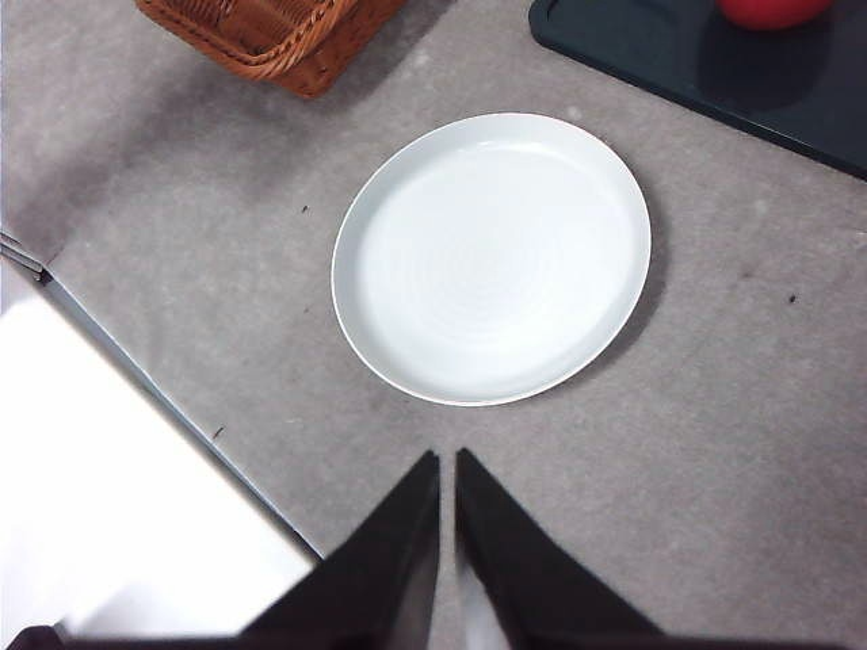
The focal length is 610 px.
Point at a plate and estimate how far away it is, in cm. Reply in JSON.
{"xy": [491, 257], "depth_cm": 36.3}
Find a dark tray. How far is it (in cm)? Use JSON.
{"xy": [678, 61], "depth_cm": 37.4}
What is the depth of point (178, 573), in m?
0.350
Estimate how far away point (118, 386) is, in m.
0.413
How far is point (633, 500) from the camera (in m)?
0.298
